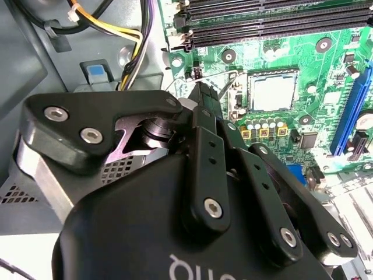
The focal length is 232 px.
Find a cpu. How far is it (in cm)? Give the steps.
Pixel: (274, 91)
Opposite edges: (248, 93), (294, 90)
Span in pixels = √((294 - 248)² + (93 - 90)²) = 46 px
Actual span ≈ 4.0 cm
Depth = focal length × actual span / span in pixels = 232 × 4.0 / 46 = 20.2 cm
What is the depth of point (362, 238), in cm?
22.7
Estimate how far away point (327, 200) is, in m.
0.256
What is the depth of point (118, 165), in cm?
13.2
